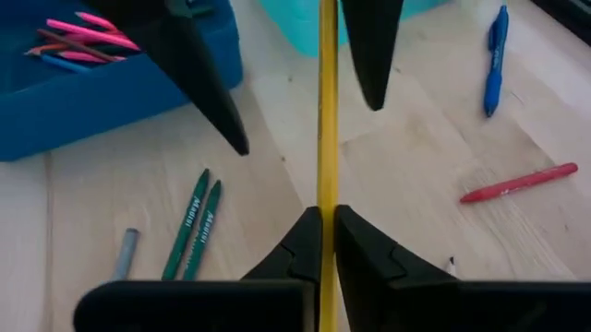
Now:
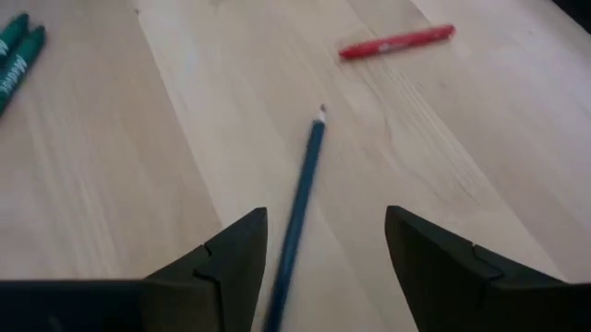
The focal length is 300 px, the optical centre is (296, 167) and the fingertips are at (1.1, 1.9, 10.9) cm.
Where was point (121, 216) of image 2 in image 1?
out of view
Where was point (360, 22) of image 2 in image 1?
[476, 159]
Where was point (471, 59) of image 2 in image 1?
out of view
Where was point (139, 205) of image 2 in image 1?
out of view
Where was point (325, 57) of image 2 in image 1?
[447, 202]
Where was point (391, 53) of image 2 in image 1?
[510, 193]
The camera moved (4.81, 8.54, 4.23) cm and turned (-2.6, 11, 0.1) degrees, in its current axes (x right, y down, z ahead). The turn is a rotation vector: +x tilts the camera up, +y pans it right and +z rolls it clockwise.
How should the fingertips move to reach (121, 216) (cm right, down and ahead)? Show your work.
Same point in image 1: out of view, so can't triangulate
Depth ≈ 14.0 cm
Right of the camera = (x - centre x) * depth / focal length = (121 - 296) * 14.0 / 300 = -8.2 cm
Down from the camera = (y - centre y) * depth / focal length = (216 - 167) * 14.0 / 300 = 2.3 cm
From the fingertips = (right, down, depth) - fingertips = (-8.2, 2.3, 14.0) - (1.1, 1.9, 10.9) = (-9.3, 0.4, 3.1) cm
Between the fingers? no
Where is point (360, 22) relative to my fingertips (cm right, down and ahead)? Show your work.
Same point in image 1: (476, 159)
Lens distortion: small
With the camera's turn undone = (476, 159) rotated by (2.6, -11, -0.1) degrees = (405, 146)
Shift in y = 146 - 22 = 124 px
Pixels from centre = 146 - 167 = -21 px
Depth = (focal length * move down - pixels from centre * move ahead) / shift = (300 * 8.54 - (-21) * 4.23) / 124 = (2562 - (-88.83)) / 124 = 2650.83 / 124 = 21.4 cm
Right of the camera = (x - centre x) * depth / focal length = (360 - 296) * 21.4 / 300 = 4.6 cm
Down from the camera = (y - centre y) * depth / focal length = (22 - 167) * 21.4 / 300 = -10.3 cm
From the fingertips = (right, down, depth) - fingertips = (4.6, -10.3, 21.4) - (1.1, 1.9, 10.9) = (3.5, -12.2, 10.5) cm
Between the fingers? no
